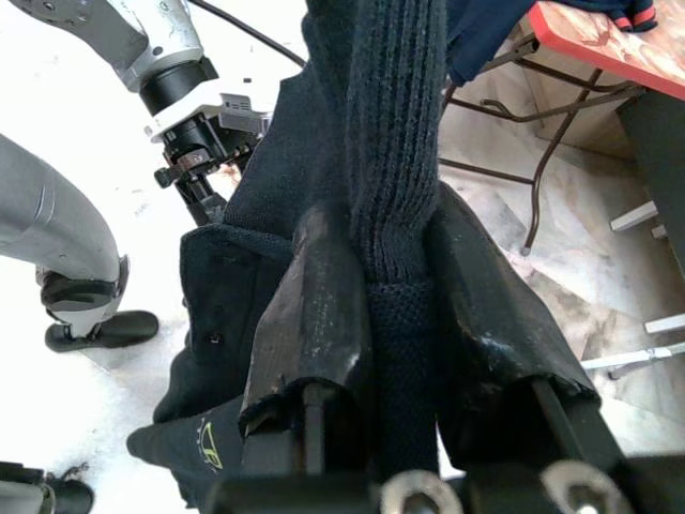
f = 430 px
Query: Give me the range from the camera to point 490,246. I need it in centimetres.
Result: 6.9 centimetres
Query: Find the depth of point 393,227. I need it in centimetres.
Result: 6.9 centimetres
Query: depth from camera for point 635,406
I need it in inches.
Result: 44.9 inches
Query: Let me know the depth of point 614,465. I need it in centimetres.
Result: 6.3 centimetres
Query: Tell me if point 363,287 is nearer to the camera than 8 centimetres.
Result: Yes
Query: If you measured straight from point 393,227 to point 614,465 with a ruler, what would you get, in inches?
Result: 1.9 inches
